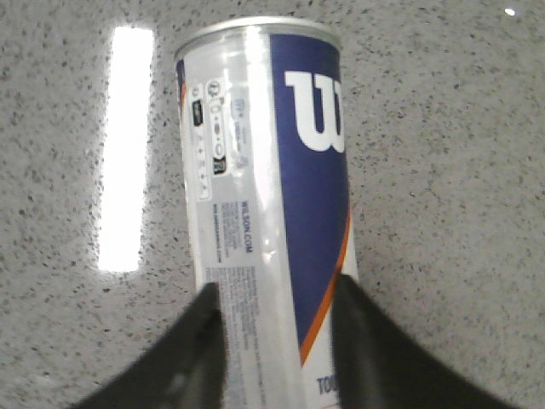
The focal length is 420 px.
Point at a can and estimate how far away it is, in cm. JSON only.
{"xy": [266, 176], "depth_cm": 12.4}
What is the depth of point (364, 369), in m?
0.083
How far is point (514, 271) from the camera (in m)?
0.251
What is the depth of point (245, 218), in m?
0.124
